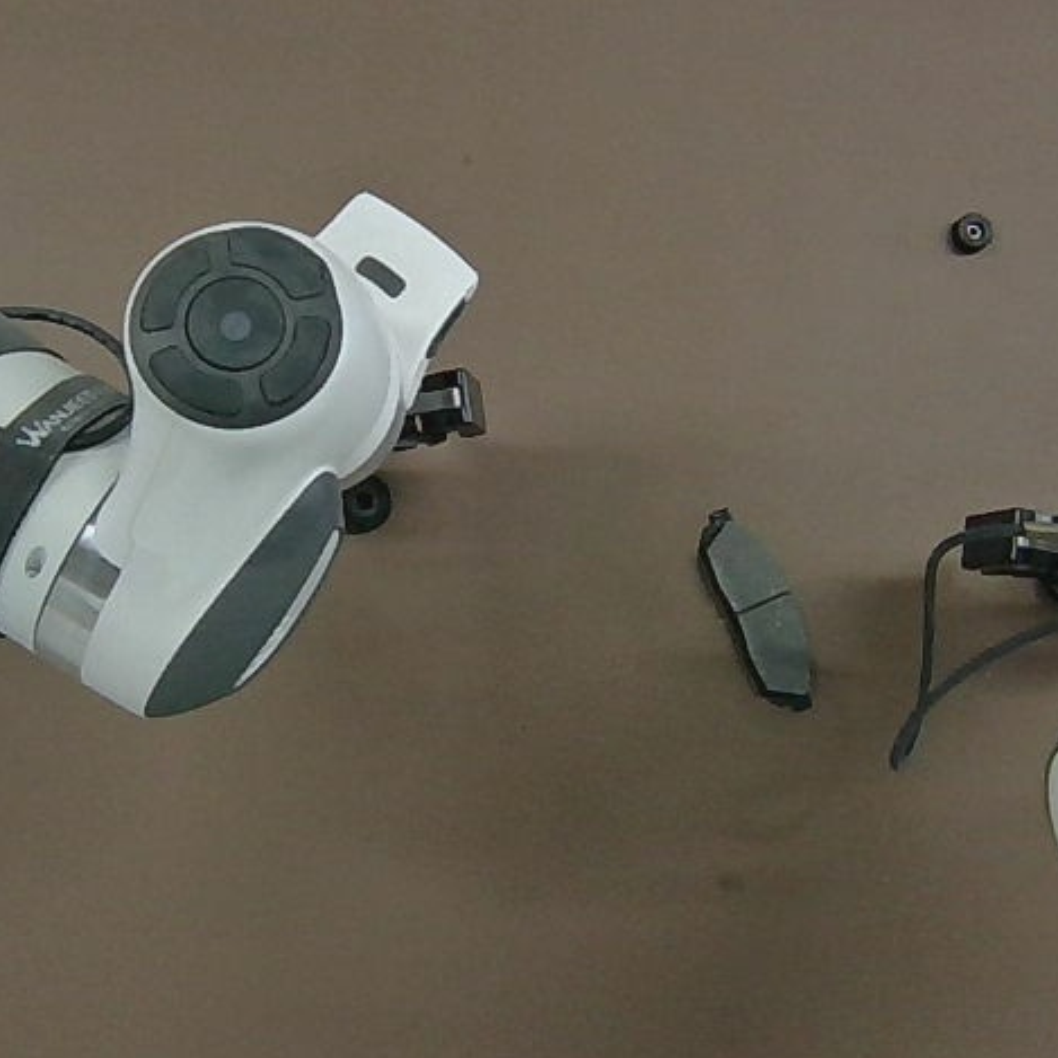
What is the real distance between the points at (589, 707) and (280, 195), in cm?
34.3
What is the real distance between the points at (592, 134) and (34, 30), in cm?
33.4
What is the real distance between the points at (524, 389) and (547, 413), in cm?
1.9
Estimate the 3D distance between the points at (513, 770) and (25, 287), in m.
0.391
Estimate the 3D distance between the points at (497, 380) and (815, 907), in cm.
34.2
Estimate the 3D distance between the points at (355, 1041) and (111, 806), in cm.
18.3
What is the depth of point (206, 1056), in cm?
83.0
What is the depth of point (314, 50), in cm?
91.2
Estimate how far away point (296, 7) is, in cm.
91.9
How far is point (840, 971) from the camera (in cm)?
84.7
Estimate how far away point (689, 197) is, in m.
0.899
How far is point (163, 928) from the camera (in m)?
0.847
